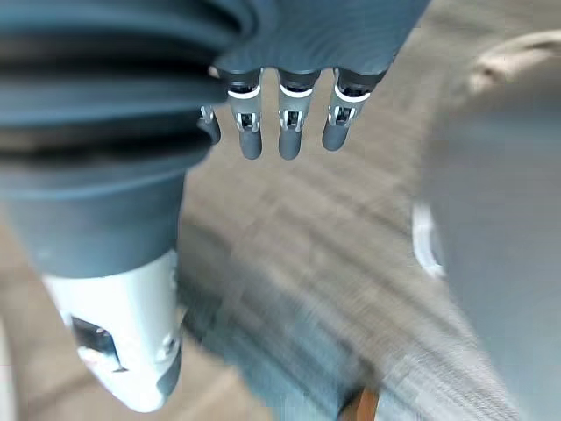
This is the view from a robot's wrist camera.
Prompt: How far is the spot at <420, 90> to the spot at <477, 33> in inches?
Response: 4.6

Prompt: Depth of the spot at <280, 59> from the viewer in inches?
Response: 2.8

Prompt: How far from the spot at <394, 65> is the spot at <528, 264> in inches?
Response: 19.8

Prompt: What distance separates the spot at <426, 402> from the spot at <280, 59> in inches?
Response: 27.1

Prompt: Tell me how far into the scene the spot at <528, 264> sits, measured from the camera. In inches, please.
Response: 4.6

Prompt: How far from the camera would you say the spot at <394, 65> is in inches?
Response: 19.6

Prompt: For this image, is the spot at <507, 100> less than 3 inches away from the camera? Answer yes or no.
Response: no

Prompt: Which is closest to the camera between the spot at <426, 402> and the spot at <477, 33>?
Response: spot at <477, 33>

